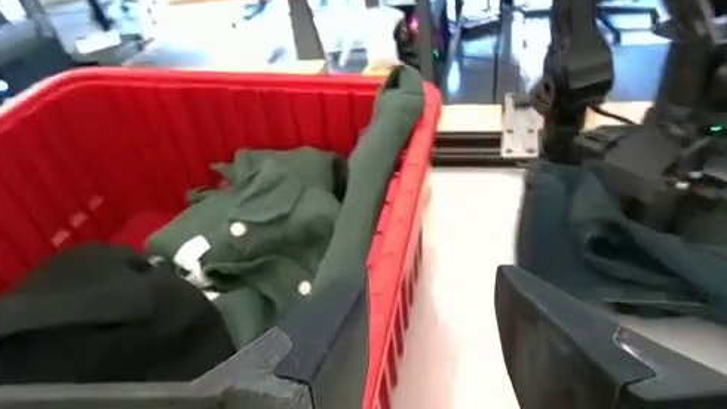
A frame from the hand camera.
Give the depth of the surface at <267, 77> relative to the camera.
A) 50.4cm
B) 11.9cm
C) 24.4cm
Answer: A
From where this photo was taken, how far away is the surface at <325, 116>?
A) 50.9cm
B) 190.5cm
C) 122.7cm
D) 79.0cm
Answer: A
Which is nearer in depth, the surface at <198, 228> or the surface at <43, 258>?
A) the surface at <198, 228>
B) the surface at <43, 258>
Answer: A
